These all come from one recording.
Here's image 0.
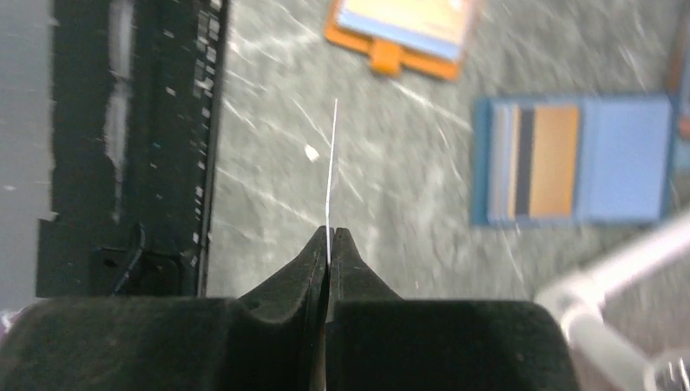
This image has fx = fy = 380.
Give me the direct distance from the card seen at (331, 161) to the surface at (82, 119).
About 18.9 centimetres
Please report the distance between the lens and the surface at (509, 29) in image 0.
About 28.3 centimetres
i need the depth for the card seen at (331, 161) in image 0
About 29.7 centimetres
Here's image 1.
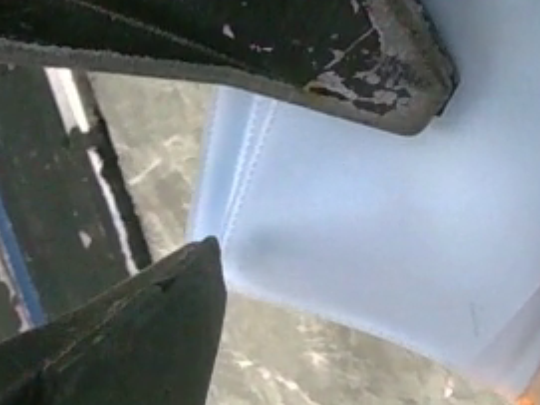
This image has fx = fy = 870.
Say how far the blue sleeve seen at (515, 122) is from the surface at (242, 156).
About 4.6 centimetres
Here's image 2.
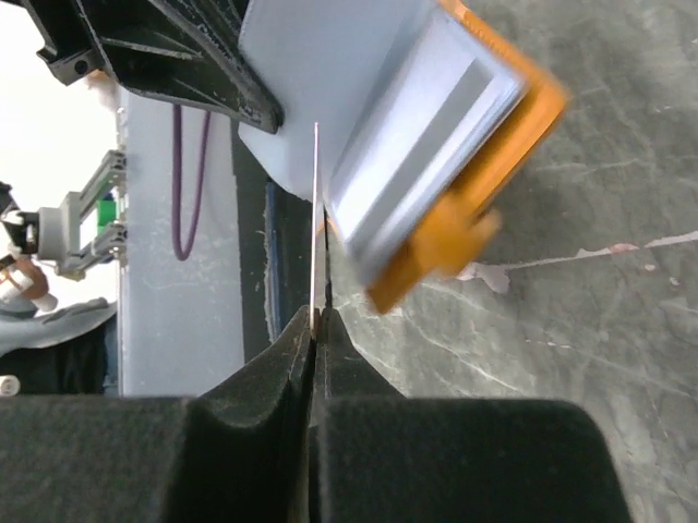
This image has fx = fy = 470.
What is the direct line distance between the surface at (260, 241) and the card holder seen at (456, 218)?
About 26.6 centimetres
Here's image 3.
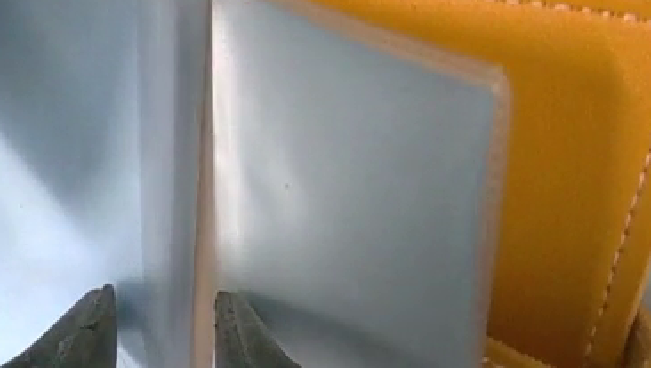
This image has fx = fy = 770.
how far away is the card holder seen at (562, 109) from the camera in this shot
About 12.1 centimetres
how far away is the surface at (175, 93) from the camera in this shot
About 13.2 centimetres
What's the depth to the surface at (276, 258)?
About 13.7 centimetres
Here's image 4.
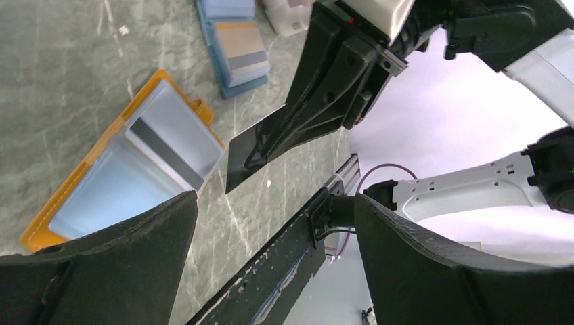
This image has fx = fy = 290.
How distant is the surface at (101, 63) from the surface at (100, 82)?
About 1.3 centimetres
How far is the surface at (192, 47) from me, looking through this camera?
About 28.7 centimetres
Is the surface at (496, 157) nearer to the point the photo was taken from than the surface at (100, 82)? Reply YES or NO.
NO
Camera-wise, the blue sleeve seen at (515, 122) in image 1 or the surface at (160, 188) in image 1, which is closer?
The blue sleeve seen at (515, 122) in image 1
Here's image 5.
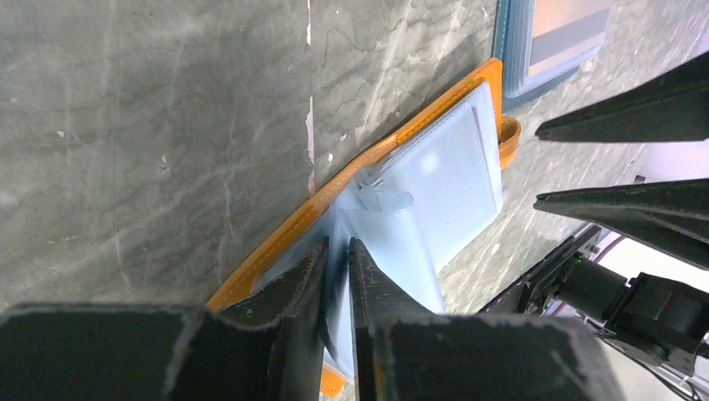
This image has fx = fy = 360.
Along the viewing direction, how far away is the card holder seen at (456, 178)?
About 17.0 centimetres
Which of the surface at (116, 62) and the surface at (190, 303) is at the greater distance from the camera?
The surface at (190, 303)
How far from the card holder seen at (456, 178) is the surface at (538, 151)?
About 13.4 centimetres
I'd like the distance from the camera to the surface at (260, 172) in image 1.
About 14.7 centimetres
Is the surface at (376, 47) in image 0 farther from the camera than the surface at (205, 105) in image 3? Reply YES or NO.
YES
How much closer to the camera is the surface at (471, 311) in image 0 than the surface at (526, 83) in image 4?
23.4 centimetres
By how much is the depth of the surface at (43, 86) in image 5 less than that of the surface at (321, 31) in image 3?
4.8 centimetres
